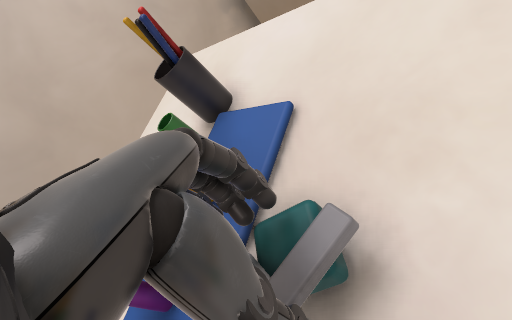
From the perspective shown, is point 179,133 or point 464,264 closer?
point 179,133

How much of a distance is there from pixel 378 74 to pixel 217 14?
67.24 inches

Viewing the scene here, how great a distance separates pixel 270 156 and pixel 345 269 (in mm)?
138

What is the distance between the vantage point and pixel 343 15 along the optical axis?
0.37m

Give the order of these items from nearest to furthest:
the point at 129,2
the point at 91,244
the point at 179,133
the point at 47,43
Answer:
the point at 91,244 → the point at 179,133 → the point at 47,43 → the point at 129,2

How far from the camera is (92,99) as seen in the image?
1213 millimetres

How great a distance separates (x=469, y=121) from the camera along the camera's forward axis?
0.672 ft

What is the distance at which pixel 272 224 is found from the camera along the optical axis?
22.1cm

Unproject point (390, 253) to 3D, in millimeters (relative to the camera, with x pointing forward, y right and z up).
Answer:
(192, 93, -64)

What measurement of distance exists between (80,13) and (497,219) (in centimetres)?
149.7

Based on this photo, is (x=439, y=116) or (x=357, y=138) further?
(x=357, y=138)

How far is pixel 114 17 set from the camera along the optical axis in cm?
128.2

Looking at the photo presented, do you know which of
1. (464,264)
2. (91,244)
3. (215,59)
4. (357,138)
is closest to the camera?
(91,244)

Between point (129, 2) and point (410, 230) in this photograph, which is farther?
point (129, 2)

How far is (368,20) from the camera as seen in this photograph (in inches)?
13.01

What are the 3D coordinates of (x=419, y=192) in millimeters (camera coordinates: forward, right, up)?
(201, 118, -23)

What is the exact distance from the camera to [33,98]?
1.06 meters

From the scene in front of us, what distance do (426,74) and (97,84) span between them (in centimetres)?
132.2

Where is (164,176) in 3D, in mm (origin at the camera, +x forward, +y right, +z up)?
(93, -31, -5)

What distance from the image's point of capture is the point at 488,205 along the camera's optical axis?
0.17 m

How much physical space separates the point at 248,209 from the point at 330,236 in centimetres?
6.1

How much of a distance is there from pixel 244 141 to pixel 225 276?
253 millimetres

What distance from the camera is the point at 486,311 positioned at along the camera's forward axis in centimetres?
15.0
